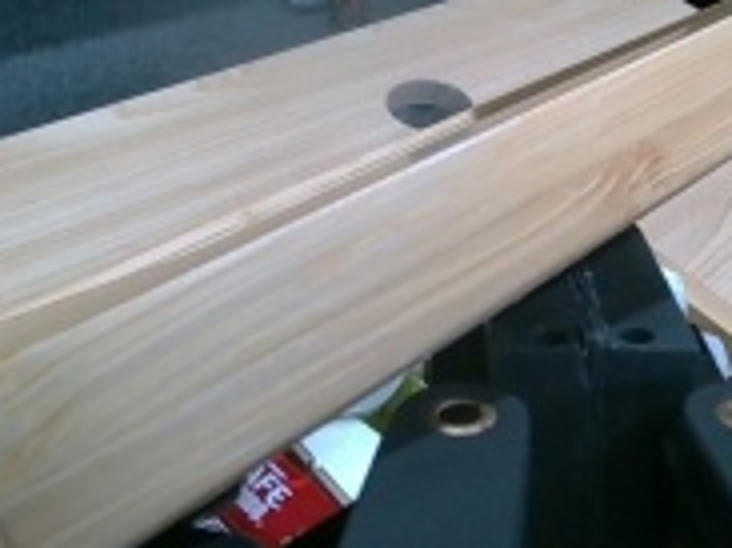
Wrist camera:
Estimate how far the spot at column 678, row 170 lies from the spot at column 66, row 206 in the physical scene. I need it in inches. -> 14.3 inches
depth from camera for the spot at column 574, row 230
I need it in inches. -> 3.1 inches
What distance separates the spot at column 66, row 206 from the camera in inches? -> 16.0 inches
